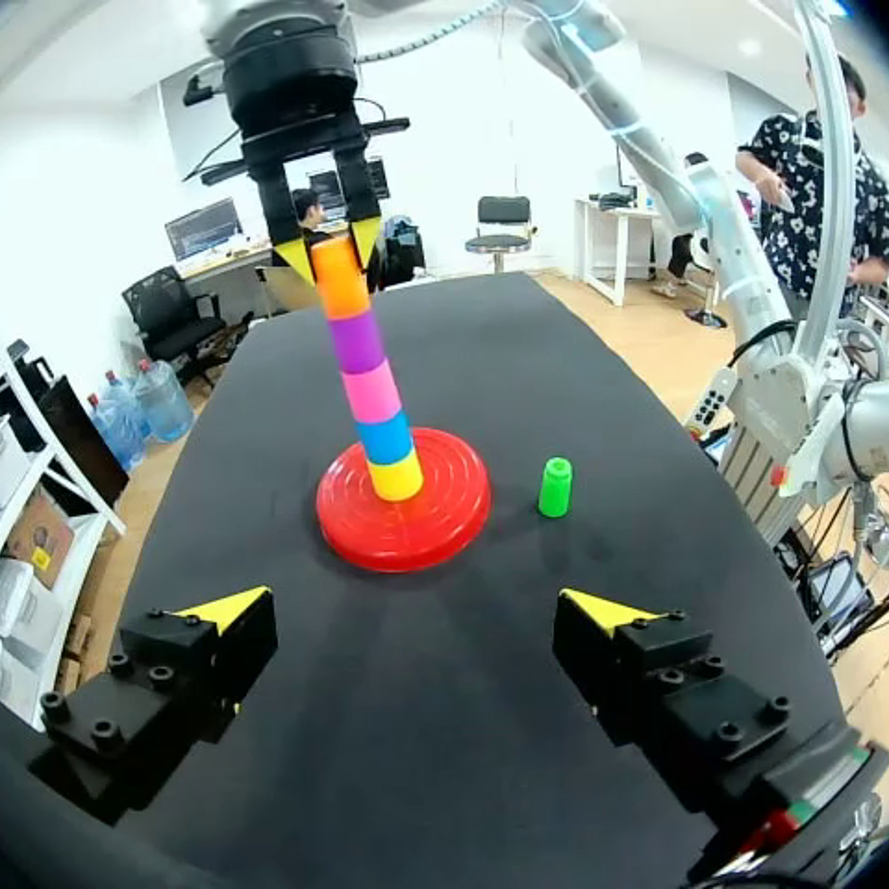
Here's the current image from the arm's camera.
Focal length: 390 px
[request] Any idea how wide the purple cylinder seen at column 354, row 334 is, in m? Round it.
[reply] ~0.03 meters
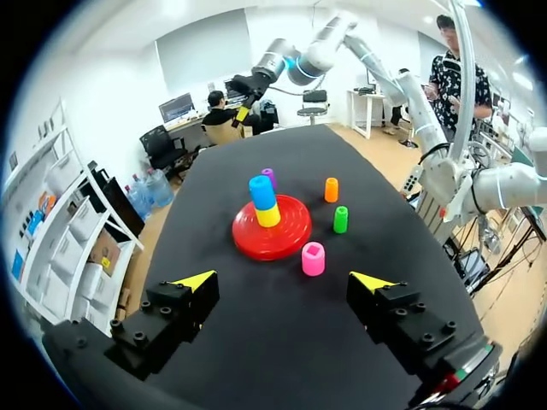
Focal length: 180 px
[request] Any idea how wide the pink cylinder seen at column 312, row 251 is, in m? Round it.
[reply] ~0.04 meters
